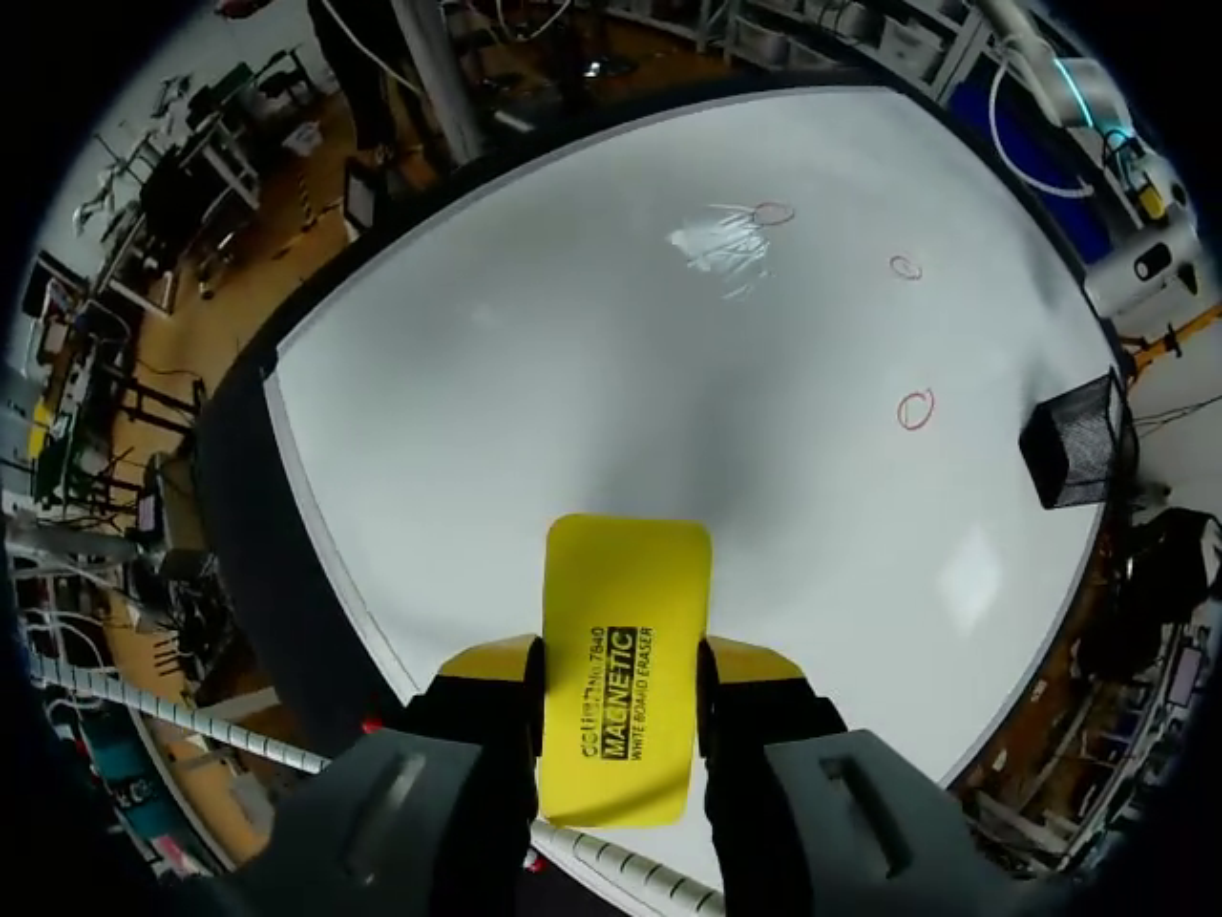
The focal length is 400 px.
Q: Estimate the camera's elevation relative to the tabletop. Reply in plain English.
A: The lens's height over the tabletop is 0.199 m.
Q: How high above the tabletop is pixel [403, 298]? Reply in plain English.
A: Relative to the tabletop, the height of pixel [403, 298] is 0.000 m.
